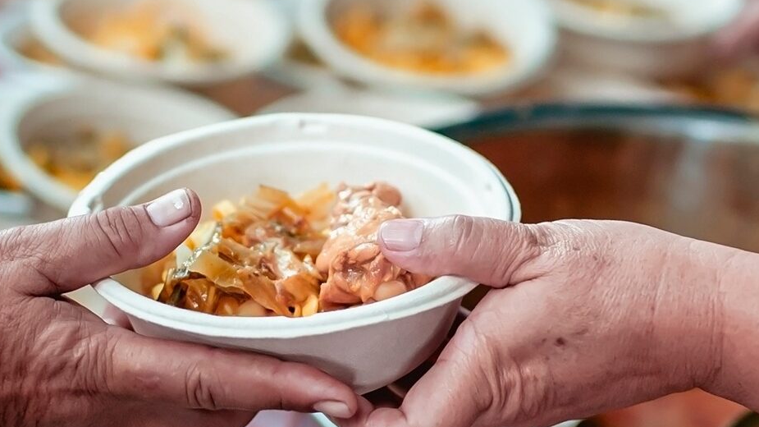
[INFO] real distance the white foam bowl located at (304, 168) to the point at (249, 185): 2.2 cm.
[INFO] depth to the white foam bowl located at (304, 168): 53.1 cm.
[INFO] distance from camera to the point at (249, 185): 52.8 cm.
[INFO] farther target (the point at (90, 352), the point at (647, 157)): The point at (647, 157).
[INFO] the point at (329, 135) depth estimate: 52.5 cm.
